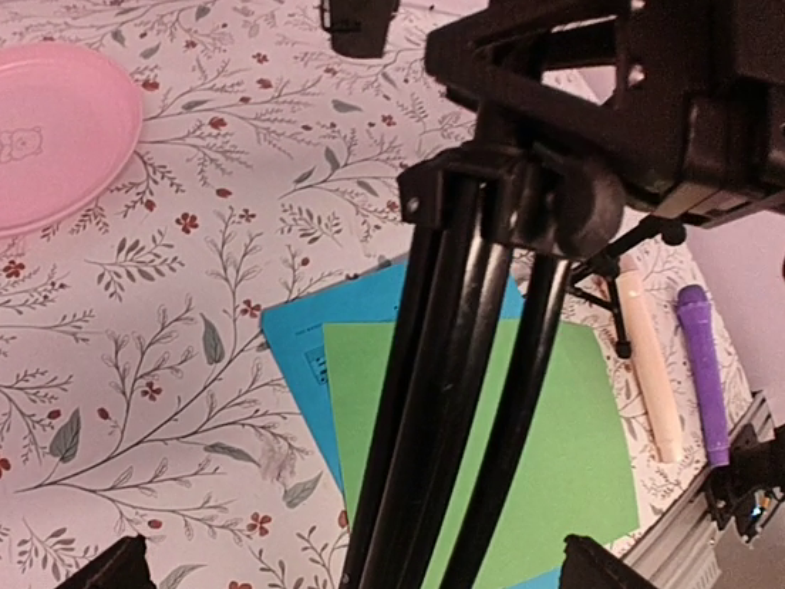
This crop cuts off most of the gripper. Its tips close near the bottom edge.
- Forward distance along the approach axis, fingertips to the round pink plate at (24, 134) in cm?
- Around 26.5 cm forward.
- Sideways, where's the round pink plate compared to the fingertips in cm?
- Roughly 25.5 cm to the left.
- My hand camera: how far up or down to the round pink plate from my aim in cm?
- Offset is 9.4 cm up.
